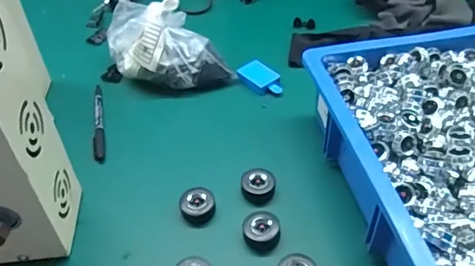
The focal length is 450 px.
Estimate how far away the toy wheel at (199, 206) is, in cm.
48.7
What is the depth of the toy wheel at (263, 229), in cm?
46.2
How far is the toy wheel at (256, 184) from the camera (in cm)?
50.5
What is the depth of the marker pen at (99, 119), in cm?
58.8
